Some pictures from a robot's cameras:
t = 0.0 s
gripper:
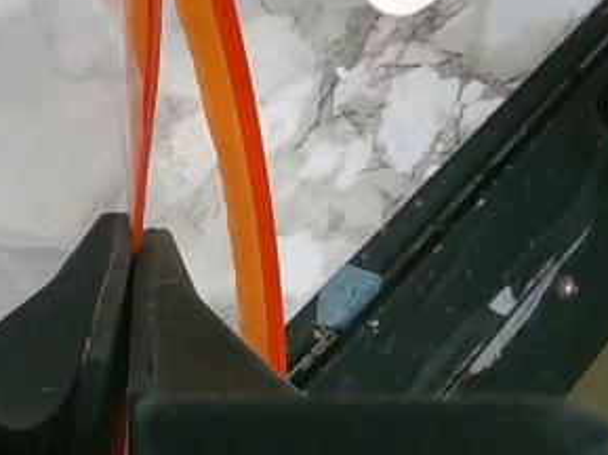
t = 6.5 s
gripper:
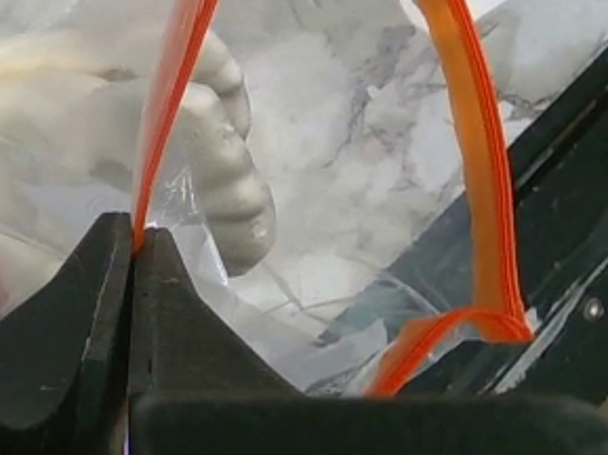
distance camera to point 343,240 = 39.7 centimetres
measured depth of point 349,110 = 39.3 centimetres
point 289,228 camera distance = 38.1 centimetres
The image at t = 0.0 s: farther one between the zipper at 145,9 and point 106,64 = point 106,64
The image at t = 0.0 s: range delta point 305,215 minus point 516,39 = -6.1 centimetres
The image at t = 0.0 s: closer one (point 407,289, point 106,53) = point 106,53
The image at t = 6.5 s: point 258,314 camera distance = 36.9 centimetres
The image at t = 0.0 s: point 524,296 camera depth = 46.8 centimetres
